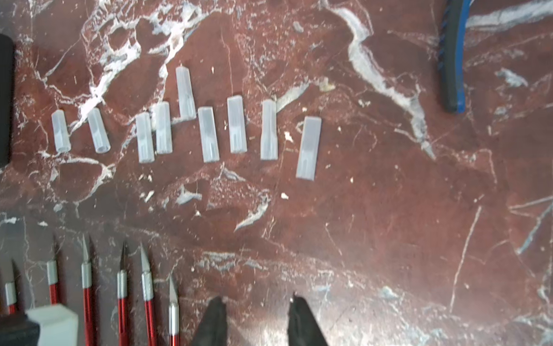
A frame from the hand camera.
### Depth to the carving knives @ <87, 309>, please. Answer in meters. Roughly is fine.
0.29 m

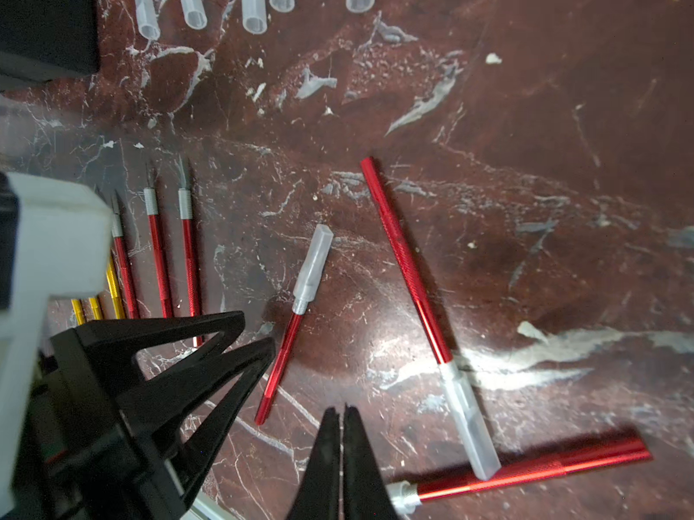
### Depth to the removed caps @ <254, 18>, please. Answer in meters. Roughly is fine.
0.15 m

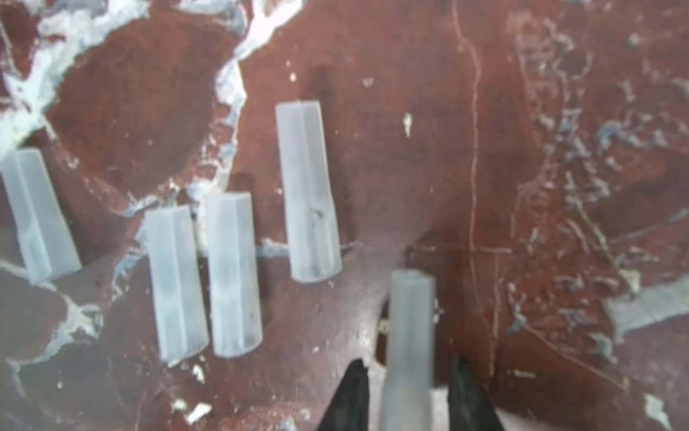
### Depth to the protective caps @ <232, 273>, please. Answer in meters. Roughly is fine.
0.11 m

